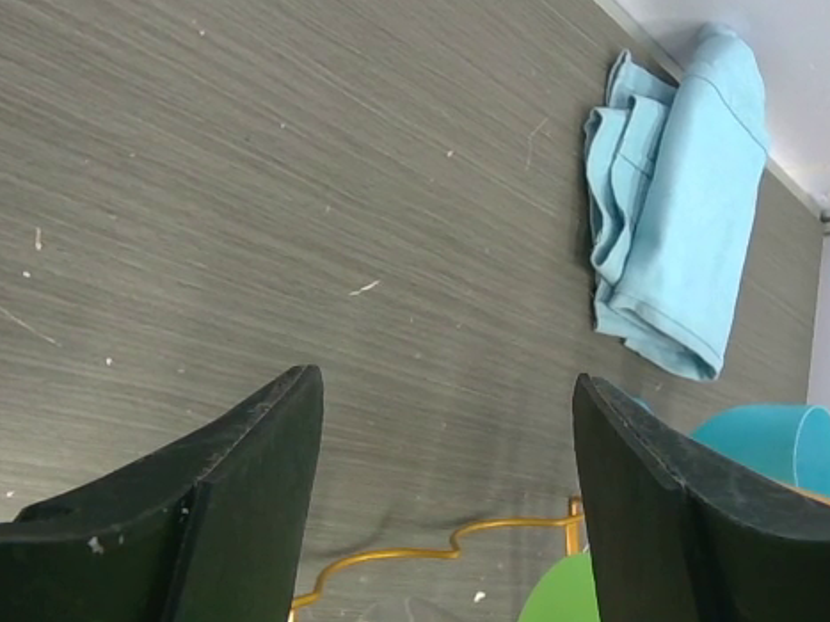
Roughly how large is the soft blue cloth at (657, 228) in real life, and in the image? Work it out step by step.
True size ≈ 27.8 cm
Opposite edges: (633, 348), (693, 56)
Size in the image = √((693 − 633)² + (348 − 56)²) = 298 px
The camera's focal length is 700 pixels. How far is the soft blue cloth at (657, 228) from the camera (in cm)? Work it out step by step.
Distance = focal length × true size ÷ size in the image = 700 × 27.8 ÷ 298 = 65.3 cm
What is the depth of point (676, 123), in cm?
61.5
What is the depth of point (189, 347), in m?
0.38
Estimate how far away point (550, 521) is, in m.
0.49
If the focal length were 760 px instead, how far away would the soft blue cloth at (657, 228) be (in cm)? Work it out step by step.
Distance = focal length × true size ÷ size in the image = 760 × 27.8 ÷ 298 = 70.9 cm
